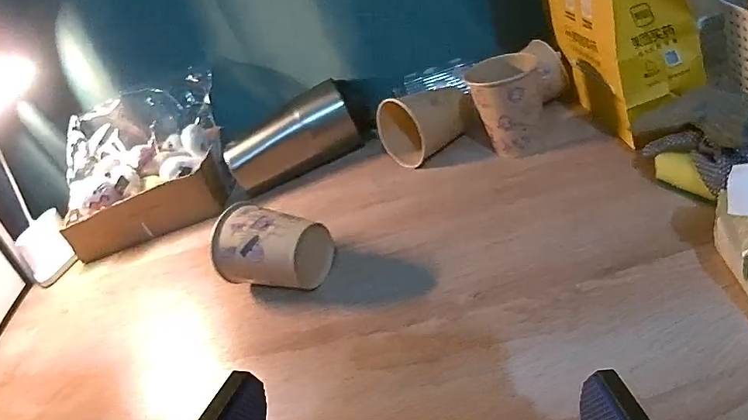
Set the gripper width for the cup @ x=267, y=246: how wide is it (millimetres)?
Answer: Just about 58 mm.
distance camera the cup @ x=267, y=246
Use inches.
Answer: Its depth is about 13.7 in.
